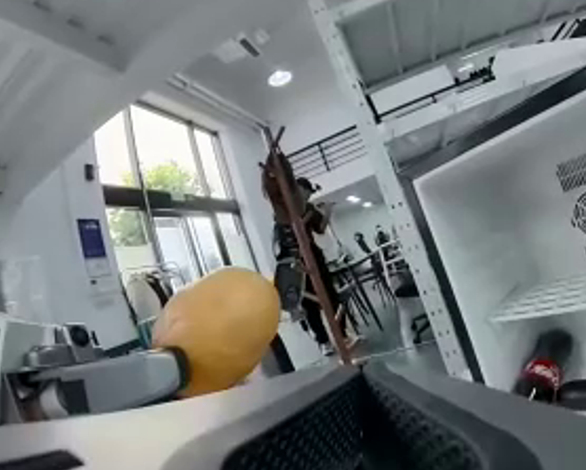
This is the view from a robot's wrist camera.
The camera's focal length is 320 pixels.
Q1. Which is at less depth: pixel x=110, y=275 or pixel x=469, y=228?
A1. pixel x=469, y=228

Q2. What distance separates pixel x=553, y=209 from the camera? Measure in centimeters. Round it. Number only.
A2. 42

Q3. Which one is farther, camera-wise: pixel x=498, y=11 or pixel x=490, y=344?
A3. pixel x=498, y=11

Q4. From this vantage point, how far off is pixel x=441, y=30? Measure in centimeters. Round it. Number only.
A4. 101

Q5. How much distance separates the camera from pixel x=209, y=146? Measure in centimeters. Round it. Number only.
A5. 642

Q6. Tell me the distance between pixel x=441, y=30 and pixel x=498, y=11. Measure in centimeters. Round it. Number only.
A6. 26

